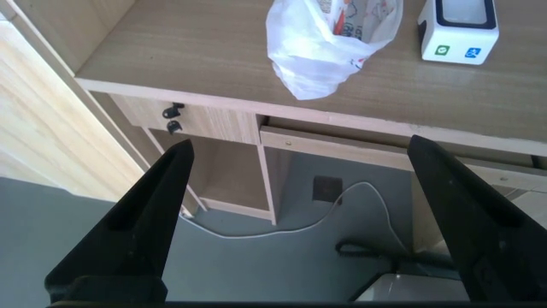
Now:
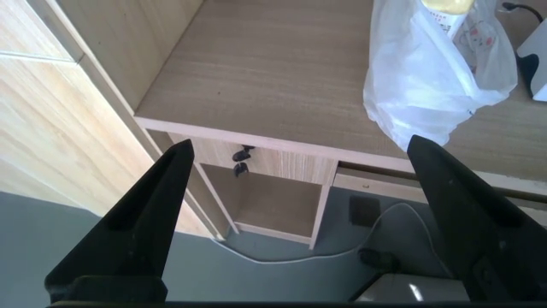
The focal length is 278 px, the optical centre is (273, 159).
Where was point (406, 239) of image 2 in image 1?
[364, 215]
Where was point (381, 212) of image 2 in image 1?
[343, 190]
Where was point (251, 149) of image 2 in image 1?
[182, 107]
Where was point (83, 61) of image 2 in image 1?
[15, 20]
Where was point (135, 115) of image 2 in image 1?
[75, 76]
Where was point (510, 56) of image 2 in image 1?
[399, 19]
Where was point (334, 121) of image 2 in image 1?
[247, 78]
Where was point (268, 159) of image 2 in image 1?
[199, 118]
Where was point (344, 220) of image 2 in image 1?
[306, 197]
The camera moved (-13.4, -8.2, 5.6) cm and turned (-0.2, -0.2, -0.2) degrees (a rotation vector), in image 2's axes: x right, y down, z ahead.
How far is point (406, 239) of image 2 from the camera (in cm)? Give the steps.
In image 1: (364, 215)
Lens distortion: small
Corrected for the turn = (364, 215) rotated by (0.2, 0.2, 0.2) degrees = (365, 214)
Shift in x = 365 - 406 = -41 px
Pixels from centre = 365 - 273 = 92 px
Depth = (focal length * move right - pixels from centre * move ahead) / shift = (278 * (-13.4) - 92 * 5.6) / (-41) = (-3725.2 - 515.2) / (-41) = -4240.4 / (-41) = 103.4 cm
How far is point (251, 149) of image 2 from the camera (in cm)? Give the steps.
In image 1: (182, 107)
Lens distortion: small
Corrected for the turn = (182, 107) rotated by (0.2, 0.2, 0.2) degrees = (183, 106)
Shift in x = 183 - 251 = -68 px
Pixels from centre = 183 - 273 = -90 px
Depth = (focal length * move right - pixels from centre * move ahead) / shift = (278 * (-13.4) - (-90) * 5.6) / (-68) = (-3725.2 - (-504)) / (-68) = -3221.2 / (-68) = 47.4 cm
